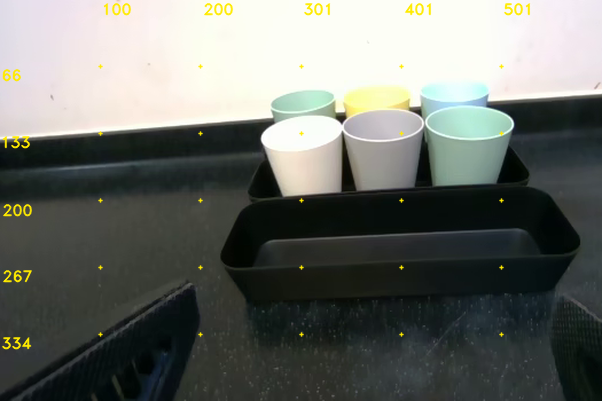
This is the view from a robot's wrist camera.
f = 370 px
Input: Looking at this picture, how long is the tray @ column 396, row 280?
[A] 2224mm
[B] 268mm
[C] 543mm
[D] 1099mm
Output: [B]
